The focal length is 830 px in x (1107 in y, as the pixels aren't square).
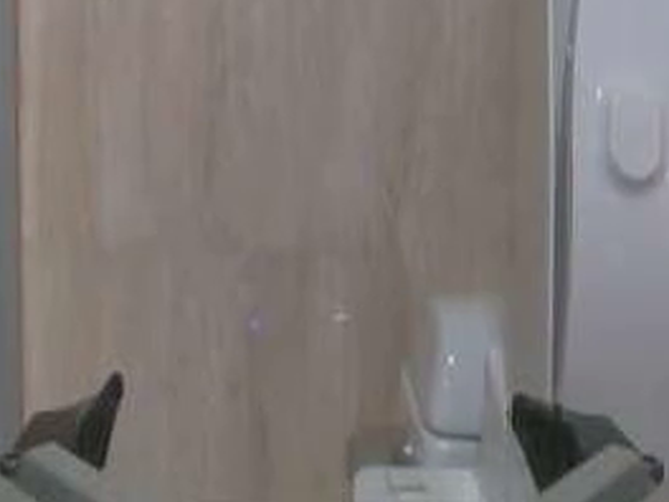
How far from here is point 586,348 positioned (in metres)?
0.453

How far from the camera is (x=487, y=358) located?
626 mm

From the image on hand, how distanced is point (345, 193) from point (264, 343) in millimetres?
138

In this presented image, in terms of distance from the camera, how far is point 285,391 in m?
0.833

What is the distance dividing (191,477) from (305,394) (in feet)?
0.424

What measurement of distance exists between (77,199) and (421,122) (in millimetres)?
348

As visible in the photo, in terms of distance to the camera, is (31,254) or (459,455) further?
(31,254)

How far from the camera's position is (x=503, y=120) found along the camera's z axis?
2.727 ft

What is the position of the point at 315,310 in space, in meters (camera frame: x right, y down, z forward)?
(-0.021, 0.043, 0.830)

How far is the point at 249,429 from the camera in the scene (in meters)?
0.834

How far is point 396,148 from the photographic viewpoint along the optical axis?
0.826m

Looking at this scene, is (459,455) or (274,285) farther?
(274,285)

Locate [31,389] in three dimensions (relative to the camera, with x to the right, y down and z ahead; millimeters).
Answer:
(-302, 102, 817)

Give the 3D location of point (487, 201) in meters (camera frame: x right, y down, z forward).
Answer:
(0.151, -0.038, 0.835)

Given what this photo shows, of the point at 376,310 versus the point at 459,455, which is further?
the point at 376,310

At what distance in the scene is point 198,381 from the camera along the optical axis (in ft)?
2.717

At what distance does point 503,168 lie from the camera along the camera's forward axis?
834 millimetres

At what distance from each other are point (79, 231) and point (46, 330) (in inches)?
3.19

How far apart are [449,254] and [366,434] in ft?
0.517

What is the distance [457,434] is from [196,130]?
1.120 feet

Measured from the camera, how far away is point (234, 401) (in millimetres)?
831
